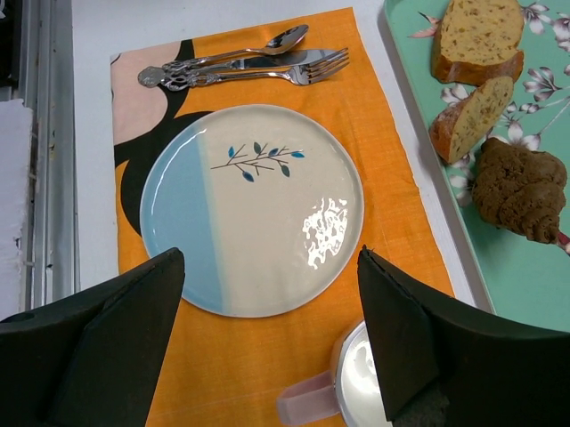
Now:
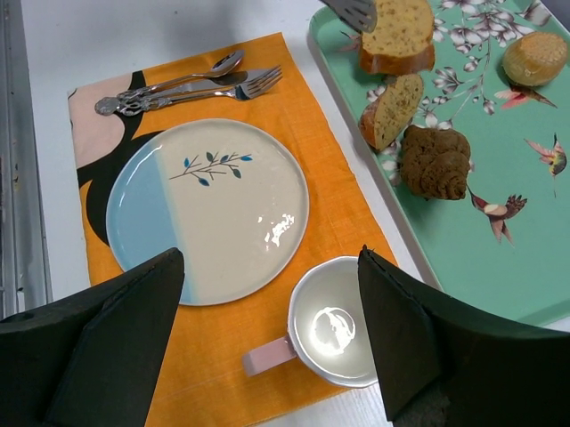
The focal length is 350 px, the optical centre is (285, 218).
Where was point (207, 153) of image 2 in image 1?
[255, 144]
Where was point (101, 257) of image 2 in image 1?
[132, 247]
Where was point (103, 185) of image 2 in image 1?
[140, 167]
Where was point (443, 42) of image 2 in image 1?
[543, 34]
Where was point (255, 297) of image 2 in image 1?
[291, 314]
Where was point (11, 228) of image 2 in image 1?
[43, 201]
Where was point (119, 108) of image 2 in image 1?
[164, 81]
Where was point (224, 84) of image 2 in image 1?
[281, 63]
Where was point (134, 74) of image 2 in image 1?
[182, 42]
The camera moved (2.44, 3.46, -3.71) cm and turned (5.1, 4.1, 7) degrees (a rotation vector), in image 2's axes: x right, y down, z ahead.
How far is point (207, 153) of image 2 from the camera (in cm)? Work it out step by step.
Same point in image 1: (255, 144)
Lens distortion: small
Without the rotation = (255, 144) rotated by (-5.1, -4.1, -7) degrees = (223, 181)
Shift in y = 181 - 153 = 28 px
Pixels from centre = 181 - 218 = -37 px
Depth = (focal length * move down - pixels from centre * move ahead) / shift = (350 * 3.46 - (-37) * (-3.71)) / 28 = (1211 - 137.27) / 28 = 1073.73 / 28 = 38.3 cm
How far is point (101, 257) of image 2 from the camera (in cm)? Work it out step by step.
Same point in image 1: (132, 247)
Lens distortion: small
Without the rotation = (132, 247) rotated by (-5.1, -4.1, -7) degrees = (106, 301)
Shift in y = 301 - 257 = 44 px
Pixels from centre = 301 - 218 = 83 px
Depth = (focal length * move down - pixels from centre * move ahead) / shift = (350 * 3.46 - 83 * (-3.71)) / 44 = (1211 - (-307.93)) / 44 = 1518.93 / 44 = 34.5 cm
